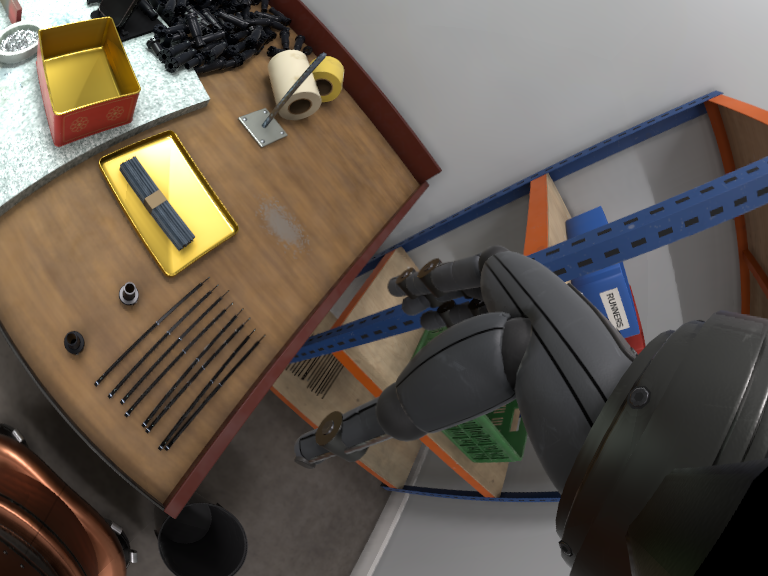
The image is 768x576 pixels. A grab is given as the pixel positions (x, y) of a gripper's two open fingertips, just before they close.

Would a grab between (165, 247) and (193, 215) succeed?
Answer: No

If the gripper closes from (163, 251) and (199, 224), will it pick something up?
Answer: No

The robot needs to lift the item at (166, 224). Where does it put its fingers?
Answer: [[139, 213], [168, 195]]

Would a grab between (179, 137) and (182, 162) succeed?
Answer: No

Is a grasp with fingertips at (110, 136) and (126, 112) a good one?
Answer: No

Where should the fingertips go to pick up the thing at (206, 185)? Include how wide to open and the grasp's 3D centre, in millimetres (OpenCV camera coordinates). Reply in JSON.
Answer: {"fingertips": [[177, 169], [211, 171]], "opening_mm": 50, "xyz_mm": [-260, -161, 392]}

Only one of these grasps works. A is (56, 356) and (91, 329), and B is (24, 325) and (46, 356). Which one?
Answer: A

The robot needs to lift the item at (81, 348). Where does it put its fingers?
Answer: [[64, 329], [86, 360]]

